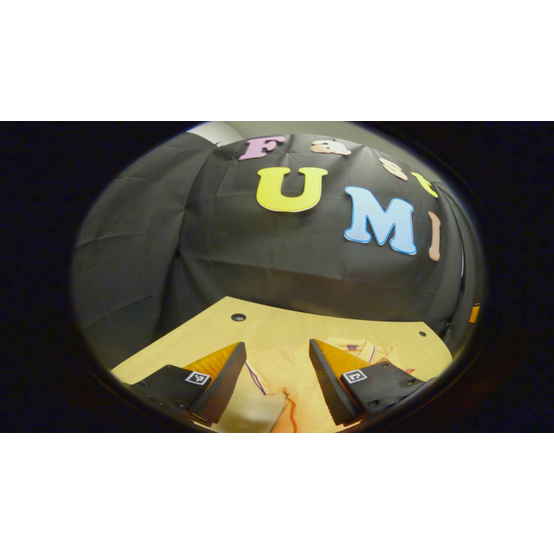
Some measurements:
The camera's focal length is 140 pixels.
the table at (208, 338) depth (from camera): 332 millimetres.
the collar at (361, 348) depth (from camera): 327 millimetres.
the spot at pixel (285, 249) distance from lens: 585 millimetres.
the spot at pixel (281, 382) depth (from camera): 220 millimetres.
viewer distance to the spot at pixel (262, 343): 352 millimetres.
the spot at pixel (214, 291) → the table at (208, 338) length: 411 millimetres.
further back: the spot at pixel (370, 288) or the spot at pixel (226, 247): The spot at pixel (226, 247).
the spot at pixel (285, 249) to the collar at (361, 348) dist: 527 millimetres.
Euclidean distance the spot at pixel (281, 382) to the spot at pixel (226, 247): 663 millimetres.
